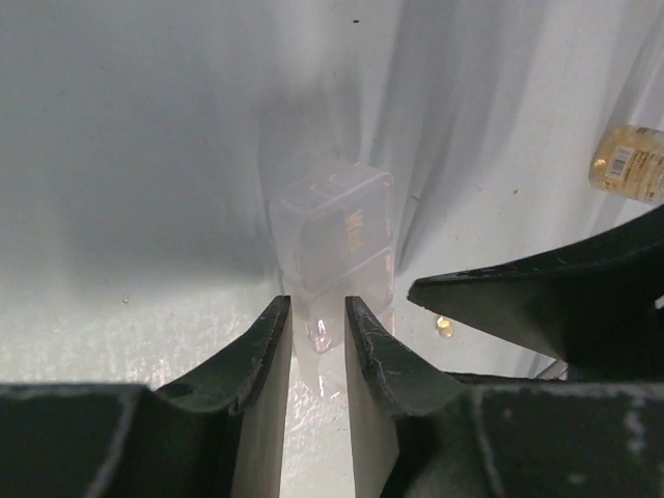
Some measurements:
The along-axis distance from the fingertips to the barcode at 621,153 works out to 0.175 meters.
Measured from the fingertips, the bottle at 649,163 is 0.289 meters away.
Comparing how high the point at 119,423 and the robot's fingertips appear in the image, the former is lower.
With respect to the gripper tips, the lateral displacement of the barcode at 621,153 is 0.217 meters right.
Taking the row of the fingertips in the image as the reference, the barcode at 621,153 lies above it.
